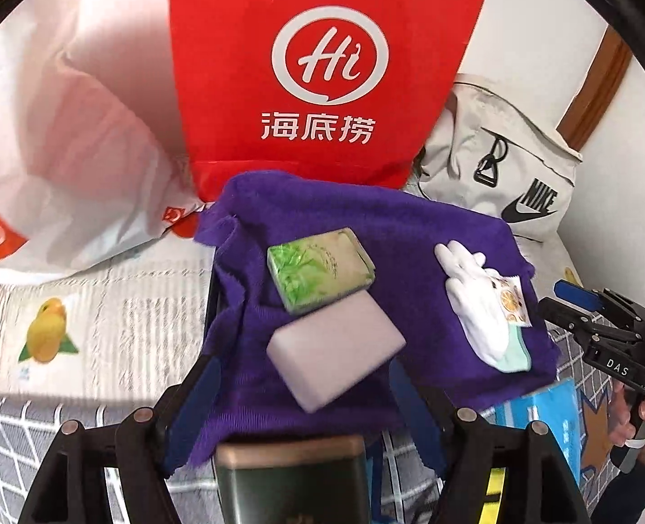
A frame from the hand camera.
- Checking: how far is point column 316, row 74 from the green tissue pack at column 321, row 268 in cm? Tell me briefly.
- Somewhere around 15.0 centimeters.
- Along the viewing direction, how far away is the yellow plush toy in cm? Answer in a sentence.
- I can't answer that: there isn't a yellow plush toy in the photo.
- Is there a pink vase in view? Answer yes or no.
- No.
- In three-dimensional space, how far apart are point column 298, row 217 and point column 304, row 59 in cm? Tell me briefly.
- Roughly 14.6 centimeters.
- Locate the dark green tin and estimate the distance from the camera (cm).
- column 294, row 501, 9.8 centimeters
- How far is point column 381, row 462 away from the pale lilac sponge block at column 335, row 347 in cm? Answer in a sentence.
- It comes to 10.5 centimeters.
